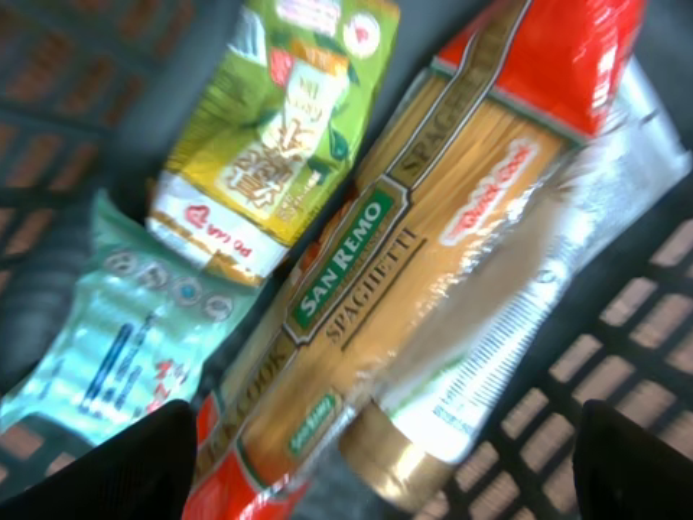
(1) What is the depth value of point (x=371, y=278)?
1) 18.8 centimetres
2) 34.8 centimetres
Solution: 1) 18.8 centimetres
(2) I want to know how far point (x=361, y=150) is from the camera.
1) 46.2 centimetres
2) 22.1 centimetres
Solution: 2) 22.1 centimetres
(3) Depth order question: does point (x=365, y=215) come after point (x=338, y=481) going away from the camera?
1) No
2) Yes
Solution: 1) No
